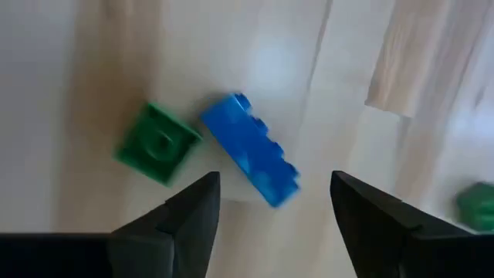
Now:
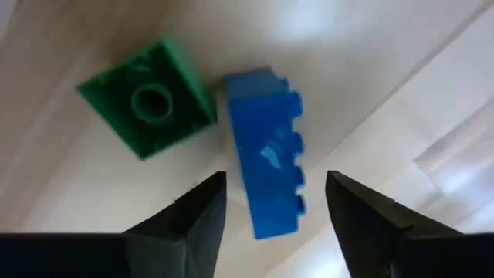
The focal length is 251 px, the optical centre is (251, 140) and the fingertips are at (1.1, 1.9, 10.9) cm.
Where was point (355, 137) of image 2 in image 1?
[310, 108]
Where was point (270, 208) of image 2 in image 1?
[271, 181]
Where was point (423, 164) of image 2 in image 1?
[375, 102]
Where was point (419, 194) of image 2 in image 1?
[391, 127]
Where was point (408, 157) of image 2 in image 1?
[360, 102]
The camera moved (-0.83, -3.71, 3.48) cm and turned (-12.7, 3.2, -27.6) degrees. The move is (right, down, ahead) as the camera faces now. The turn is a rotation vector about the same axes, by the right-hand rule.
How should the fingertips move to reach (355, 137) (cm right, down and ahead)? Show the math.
Same point in image 1: (310, 108)
Lens distortion: small
Without the rotation = (310, 108) rotated by (12.7, -3.2, 27.6) degrees = (320, 81)
Shift in y = 81 - 137 = -56 px
Pixels from centre = 81 - 140 = -59 px
Depth = (focal length · move down - pixels from centre · move ahead) / shift = (251 · (-3.71) - (-59) · 3.48) / (-56) = (-931.21 - (-205.32)) / (-56) = -725.89 / (-56) = 13.0 cm
Right of the camera = (x - centre x) · depth / focal length = (355 - 251) · 13.0 / 251 = 5.4 cm
Down from the camera = (y - centre y) · depth / focal length = (137 - 140) · 13.0 / 251 = -0.2 cm
Offset = (right, down, depth) - fingertips = (5.4, -0.2, 13.0) - (1.1, 1.9, 10.9) = (4.3, -2.1, 2.1) cm
Between the fingers? no
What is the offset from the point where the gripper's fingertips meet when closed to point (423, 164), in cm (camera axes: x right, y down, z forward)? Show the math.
Same point in image 1: (375, 102)
Lens distortion: small
Without the rotation = (375, 102) rotated by (12.7, -3.2, 27.6) degrees = (379, 107)
Shift in y = 107 - 164 = -57 px
Pixels from centre = 107 - 140 = -33 px
Depth = (focal length · move down - pixels from centre · move ahead) / shift = (251 · (-3.71) - (-33) · 3.48) / (-57) = (-931.21 - (-114.84)) / (-57) = -816.37 / (-57) = 14.3 cm
Right of the camera = (x - centre x) · depth / focal length = (423 - 251) · 14.3 / 251 = 9.8 cm
Down from the camera = (y - centre y) · depth / focal length = (164 - 140) · 14.3 / 251 = 1.4 cm
Offset = (right, down, depth) - fingertips = (9.8, 1.4, 14.3) - (1.1, 1.9, 10.9) = (8.7, -0.5, 3.4) cm
Between the fingers? no
